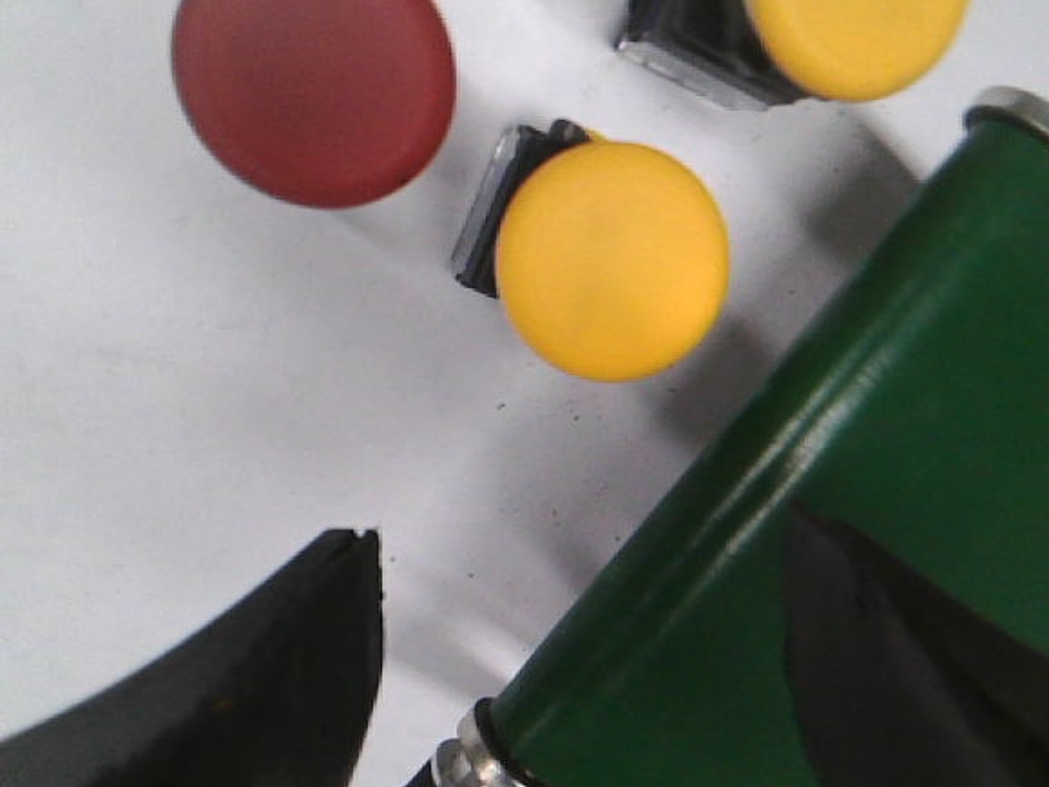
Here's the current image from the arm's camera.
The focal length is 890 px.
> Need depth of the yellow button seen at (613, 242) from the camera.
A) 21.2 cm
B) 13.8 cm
B) 13.8 cm
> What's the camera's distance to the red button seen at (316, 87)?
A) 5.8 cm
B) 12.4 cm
B) 12.4 cm
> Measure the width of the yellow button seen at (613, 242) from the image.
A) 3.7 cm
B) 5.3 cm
A) 3.7 cm
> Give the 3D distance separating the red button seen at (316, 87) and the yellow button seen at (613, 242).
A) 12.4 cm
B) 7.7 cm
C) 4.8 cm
C) 4.8 cm
